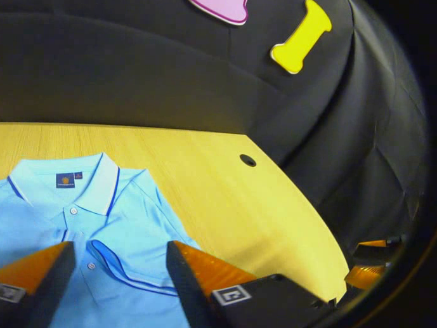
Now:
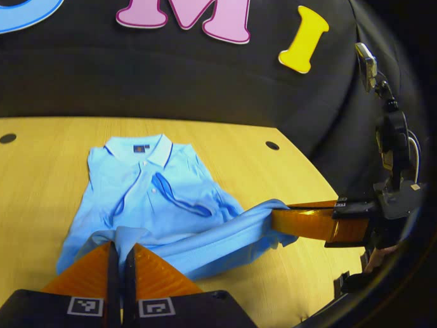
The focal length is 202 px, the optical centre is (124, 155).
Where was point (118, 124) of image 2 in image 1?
[36, 134]
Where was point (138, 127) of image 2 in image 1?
[67, 138]
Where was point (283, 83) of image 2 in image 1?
[267, 83]
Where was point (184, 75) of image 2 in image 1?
[142, 59]
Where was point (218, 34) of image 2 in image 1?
[206, 5]
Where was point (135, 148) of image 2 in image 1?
[59, 180]
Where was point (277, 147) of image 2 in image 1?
[253, 162]
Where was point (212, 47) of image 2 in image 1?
[193, 22]
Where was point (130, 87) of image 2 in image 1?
[56, 77]
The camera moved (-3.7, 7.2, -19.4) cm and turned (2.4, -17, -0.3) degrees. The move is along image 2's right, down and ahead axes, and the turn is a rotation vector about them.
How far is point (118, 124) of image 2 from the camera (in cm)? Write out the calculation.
In image 1: (36, 134)
Lens distortion: too large to triangulate
Depth by eye ≈ 59.7 cm
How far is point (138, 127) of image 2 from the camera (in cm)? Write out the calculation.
In image 1: (67, 138)
Lens distortion: too large to triangulate
Depth by eye ≈ 58.8 cm
